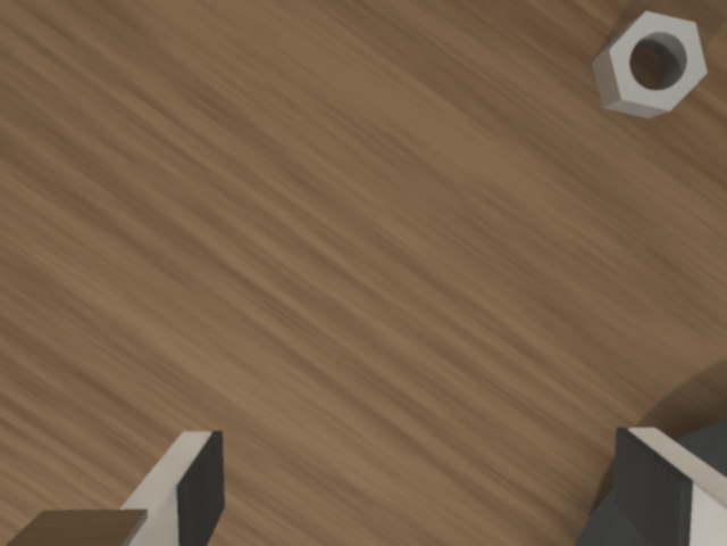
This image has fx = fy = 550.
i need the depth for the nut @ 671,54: 21.1 cm
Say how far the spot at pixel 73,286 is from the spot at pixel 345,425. 13.0 cm
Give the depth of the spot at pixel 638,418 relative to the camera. 23.5 cm
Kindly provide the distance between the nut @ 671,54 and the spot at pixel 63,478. 30.6 cm
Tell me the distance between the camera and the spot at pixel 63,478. 24.4 cm
